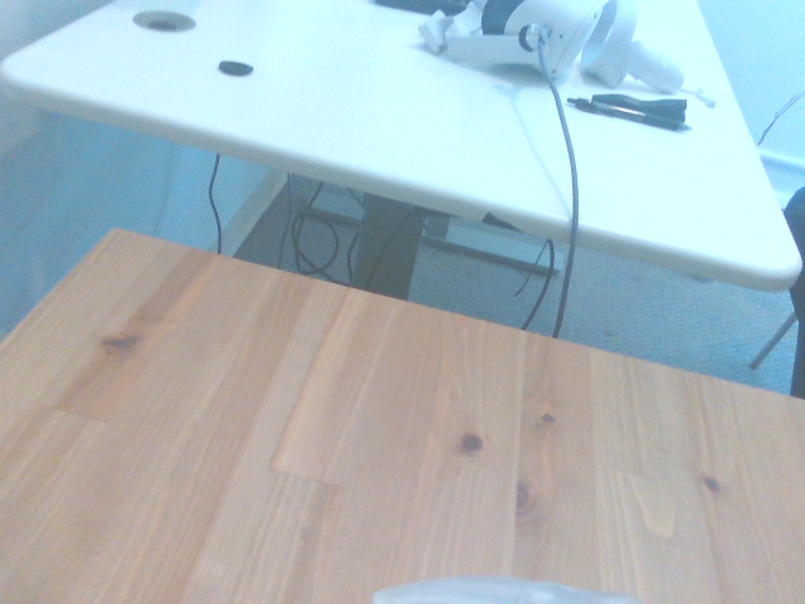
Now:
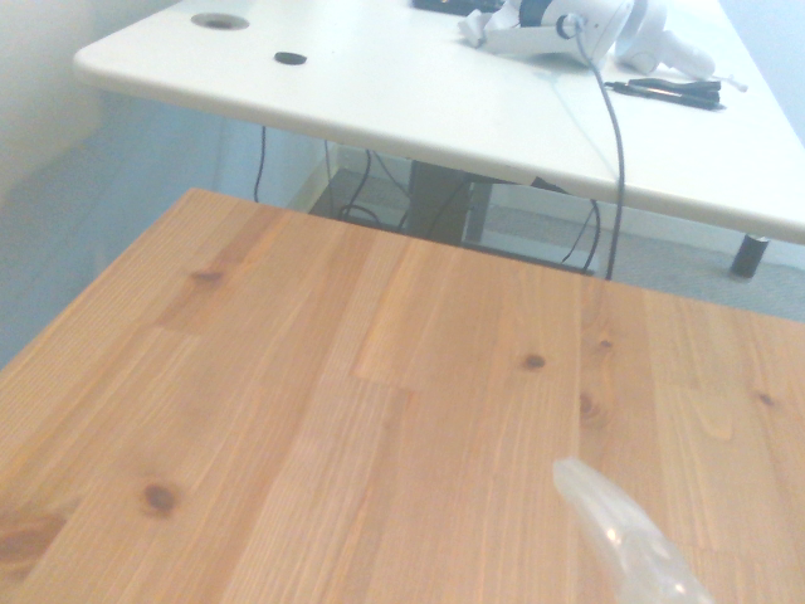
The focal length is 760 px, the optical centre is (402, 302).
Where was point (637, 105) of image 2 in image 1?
[599, 124]
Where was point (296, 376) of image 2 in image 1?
[208, 470]
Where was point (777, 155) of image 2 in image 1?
[741, 185]
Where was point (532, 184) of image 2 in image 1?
[483, 220]
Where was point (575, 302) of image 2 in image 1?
[519, 367]
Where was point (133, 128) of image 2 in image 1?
[72, 130]
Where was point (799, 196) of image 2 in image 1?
[760, 237]
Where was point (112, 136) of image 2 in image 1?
[48, 140]
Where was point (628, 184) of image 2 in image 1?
[581, 222]
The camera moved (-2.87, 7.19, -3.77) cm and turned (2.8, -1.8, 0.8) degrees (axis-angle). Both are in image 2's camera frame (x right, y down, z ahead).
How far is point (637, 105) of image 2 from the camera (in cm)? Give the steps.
Match in image 1: (599, 124)
Lens distortion: small
Without the rotation = (599, 124) rotated by (-2.8, 1.8, -0.8) degrees = (620, 159)
Shift in y = 159 - 105 = 54 px
Pixels from centre = 159 - 302 = -143 px
Depth = (focal length * move down - pixels from centre * move ahead) / shift = (760 * 7.19 - (-143) * (-3.77)) / 54 = (5464.4 - 539.11) / 54 = 4925.29 / 54 = 91.2 cm
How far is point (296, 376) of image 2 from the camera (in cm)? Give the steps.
Match in image 1: (208, 470)
Lens distortion: small
Without the rotation = (208, 470) rotated by (-2.8, 1.8, -0.8) degrees = (234, 511)
Shift in y = 511 - 376 = 135 px
Pixels from centre = 511 - 302 = 209 px
Depth = (focal length * move down - pixels from centre * move ahead) / shift = (760 * 7.19 - 209 * (-3.77)) / 135 = (5464.4 - (-787.93)) / 135 = 6252.33 / 135 = 46.3 cm
